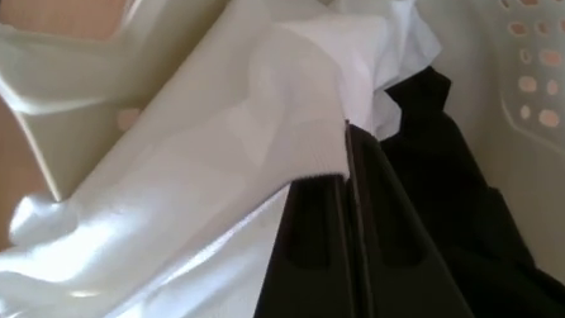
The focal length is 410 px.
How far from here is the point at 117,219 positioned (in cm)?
14.6

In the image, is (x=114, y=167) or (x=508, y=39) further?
(x=508, y=39)

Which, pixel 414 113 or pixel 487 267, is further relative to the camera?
pixel 414 113

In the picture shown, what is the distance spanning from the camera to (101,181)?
15.3 centimetres

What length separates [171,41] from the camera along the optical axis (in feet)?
0.655

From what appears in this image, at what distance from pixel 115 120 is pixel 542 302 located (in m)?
0.233

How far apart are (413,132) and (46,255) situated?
38.6cm

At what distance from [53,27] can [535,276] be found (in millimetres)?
498

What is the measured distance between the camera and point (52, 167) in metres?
0.148

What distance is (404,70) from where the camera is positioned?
47.8cm

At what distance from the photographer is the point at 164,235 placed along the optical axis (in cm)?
14.3

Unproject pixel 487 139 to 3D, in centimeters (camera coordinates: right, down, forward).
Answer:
(24.5, -2.3, 47.7)

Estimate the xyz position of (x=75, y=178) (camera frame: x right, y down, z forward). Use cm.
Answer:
(-7.7, 0.7, 15.8)

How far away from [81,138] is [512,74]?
0.440 m

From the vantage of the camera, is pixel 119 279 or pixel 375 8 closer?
pixel 119 279

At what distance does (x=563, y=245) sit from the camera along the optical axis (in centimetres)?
36.6

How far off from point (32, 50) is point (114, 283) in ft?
0.266

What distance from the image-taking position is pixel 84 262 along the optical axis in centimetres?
15.1

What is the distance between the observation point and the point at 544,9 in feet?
1.190

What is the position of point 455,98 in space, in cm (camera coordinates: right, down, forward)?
(21.0, -7.4, 48.6)

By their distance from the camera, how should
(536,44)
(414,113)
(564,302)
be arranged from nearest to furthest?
(564,302) < (536,44) < (414,113)

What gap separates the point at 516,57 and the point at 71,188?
1.453 feet

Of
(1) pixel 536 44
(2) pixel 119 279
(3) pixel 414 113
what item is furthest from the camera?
(3) pixel 414 113
